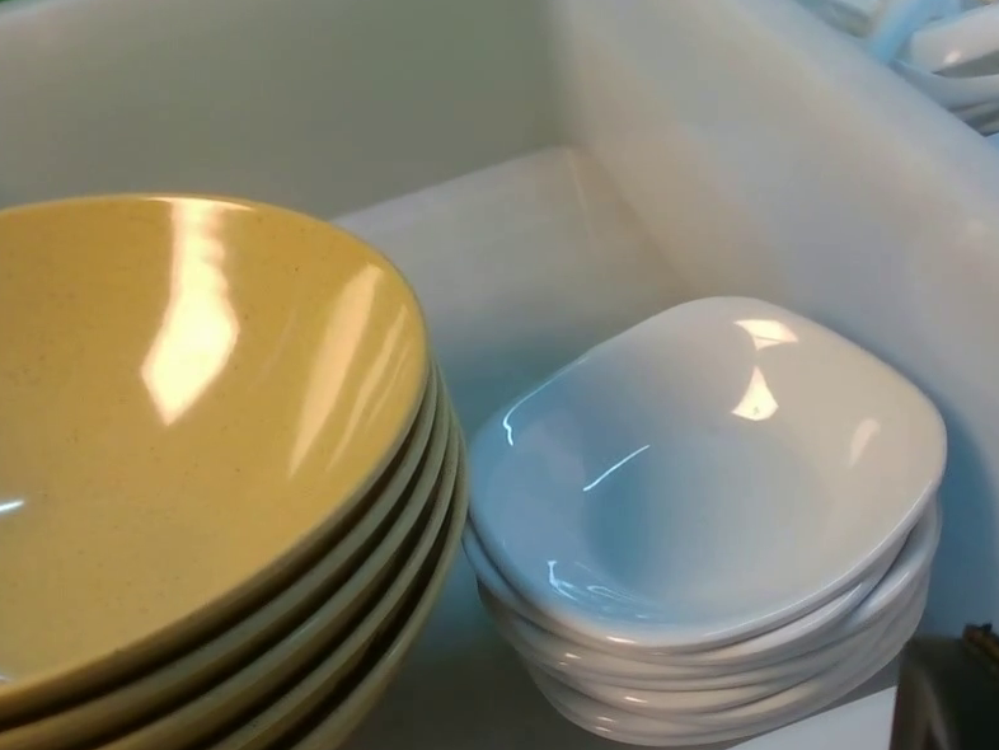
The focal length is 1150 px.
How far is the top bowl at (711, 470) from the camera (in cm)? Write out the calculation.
Physical size ~ 12.5 cm
Edges: (508, 581), (898, 375)
Size in pixels = sqrt((898 - 508)**2 + (581 - 375)**2) = 441 px
Distance from the camera = focal length * physical size / size in pixels = 1150 * 12.5 / 441 = 32.6 cm
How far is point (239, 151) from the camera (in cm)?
57.5
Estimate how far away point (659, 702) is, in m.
0.298
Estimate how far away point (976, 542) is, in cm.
32.3
